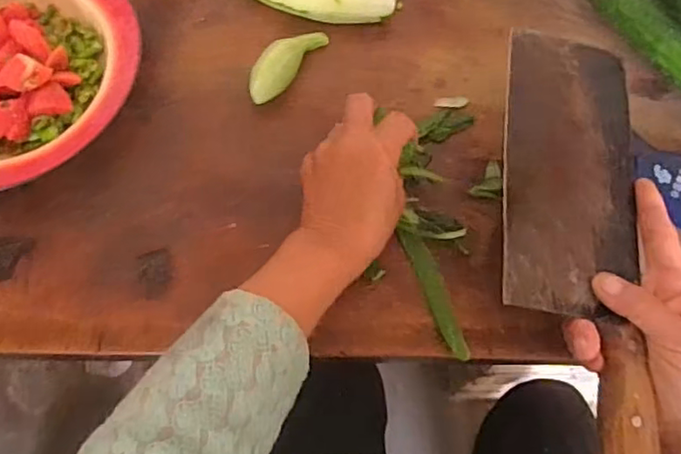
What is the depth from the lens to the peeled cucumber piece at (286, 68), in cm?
52.6
